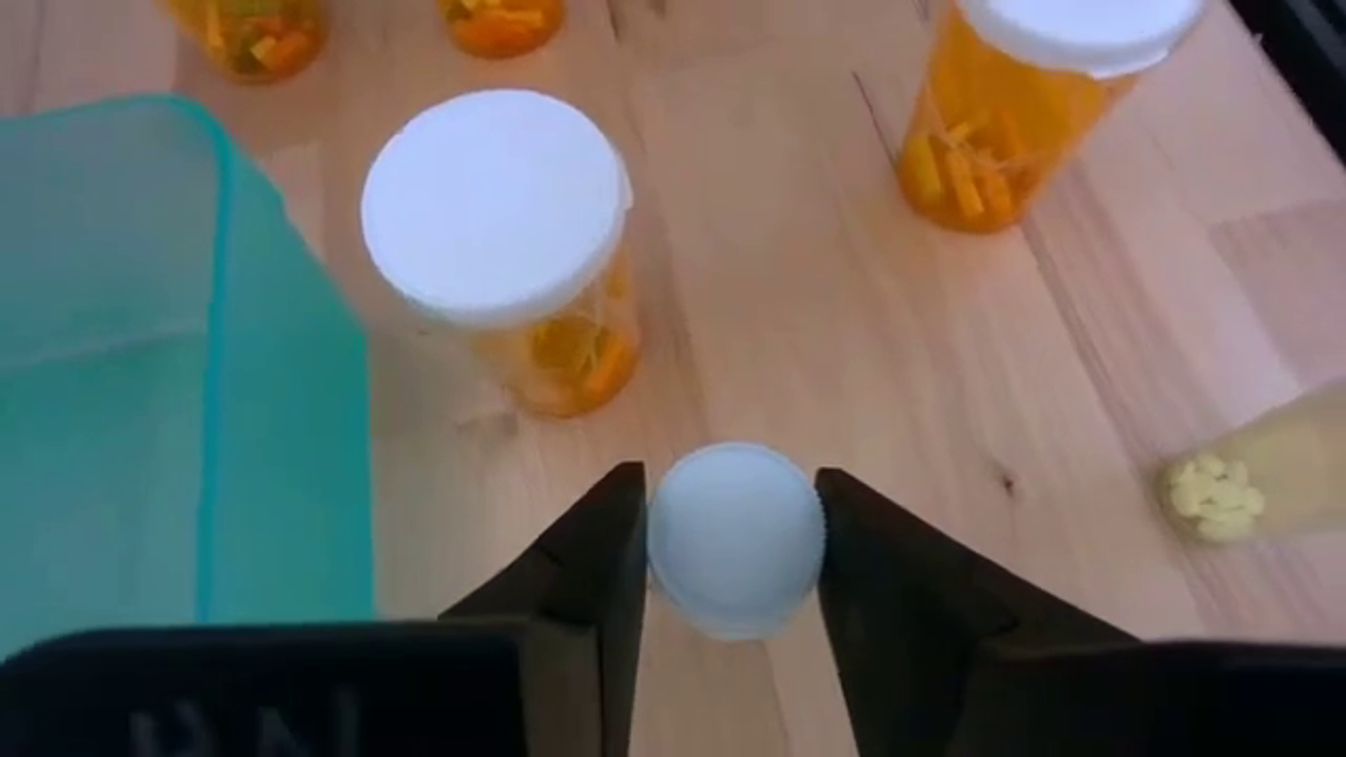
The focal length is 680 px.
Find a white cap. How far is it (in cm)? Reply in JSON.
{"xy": [497, 188], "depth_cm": 11.7}
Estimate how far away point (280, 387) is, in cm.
12.7
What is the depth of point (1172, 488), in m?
0.157
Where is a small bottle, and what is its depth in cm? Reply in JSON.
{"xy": [1258, 484], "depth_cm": 14.1}
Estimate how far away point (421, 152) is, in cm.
12.0
